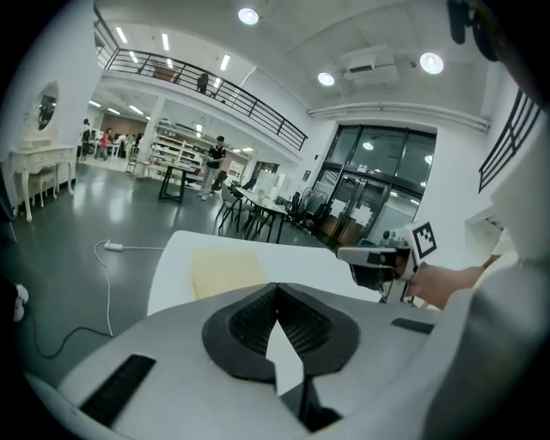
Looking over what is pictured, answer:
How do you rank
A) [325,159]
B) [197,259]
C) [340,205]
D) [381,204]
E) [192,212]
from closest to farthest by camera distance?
[197,259] < [192,212] < [381,204] < [340,205] < [325,159]

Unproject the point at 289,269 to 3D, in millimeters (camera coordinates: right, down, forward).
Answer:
(61, 230, 574)

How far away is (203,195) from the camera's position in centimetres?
350.2

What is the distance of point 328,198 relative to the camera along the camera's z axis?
14.246 feet

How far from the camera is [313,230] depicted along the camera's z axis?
4672 millimetres

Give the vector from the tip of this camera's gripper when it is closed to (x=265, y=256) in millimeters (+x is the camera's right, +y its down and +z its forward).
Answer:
(-55, 125, 499)

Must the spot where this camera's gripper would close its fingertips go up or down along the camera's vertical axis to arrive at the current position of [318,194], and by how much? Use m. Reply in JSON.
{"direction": "up", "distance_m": 0.935}

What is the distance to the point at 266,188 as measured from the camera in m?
6.19

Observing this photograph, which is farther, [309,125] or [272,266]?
[309,125]

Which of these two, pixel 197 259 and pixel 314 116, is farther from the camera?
pixel 314 116

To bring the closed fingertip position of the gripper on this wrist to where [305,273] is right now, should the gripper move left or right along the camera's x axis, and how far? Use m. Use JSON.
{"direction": "right", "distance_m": 0.135}

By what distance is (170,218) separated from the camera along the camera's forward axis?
177.5 centimetres

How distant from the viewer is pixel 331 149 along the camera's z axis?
183.78 inches

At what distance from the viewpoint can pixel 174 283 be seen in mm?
272

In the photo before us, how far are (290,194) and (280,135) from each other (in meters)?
2.51

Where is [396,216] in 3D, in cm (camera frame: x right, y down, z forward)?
(322.8, -6.7, 274.7)

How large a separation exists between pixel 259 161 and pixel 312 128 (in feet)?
10.29

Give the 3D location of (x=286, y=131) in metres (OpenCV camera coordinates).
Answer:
(0.431, -3.564, 4.639)

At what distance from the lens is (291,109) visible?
14.455 feet

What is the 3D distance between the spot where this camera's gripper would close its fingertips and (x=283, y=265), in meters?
0.51

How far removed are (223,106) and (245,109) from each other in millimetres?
818

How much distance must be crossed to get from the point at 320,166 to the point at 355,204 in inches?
82.83

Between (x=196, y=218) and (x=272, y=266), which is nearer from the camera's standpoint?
(x=272, y=266)

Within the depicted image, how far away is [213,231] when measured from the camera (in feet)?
6.78

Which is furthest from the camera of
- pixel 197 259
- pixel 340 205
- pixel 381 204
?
pixel 340 205

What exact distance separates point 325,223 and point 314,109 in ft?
16.30

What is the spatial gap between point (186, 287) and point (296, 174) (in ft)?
18.64
